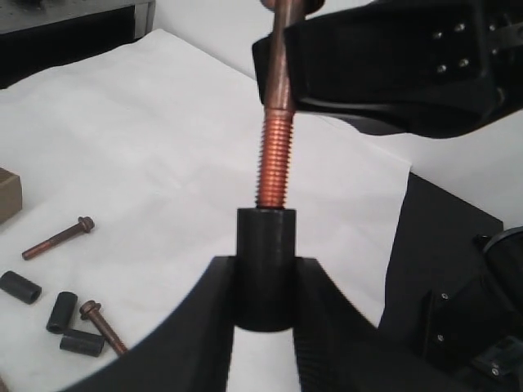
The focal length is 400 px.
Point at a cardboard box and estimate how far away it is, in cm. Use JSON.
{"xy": [10, 181], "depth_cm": 40.5}
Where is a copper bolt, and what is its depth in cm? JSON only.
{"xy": [90, 310], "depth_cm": 37.3}
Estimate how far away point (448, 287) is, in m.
0.560
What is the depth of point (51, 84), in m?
0.608
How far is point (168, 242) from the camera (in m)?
0.468
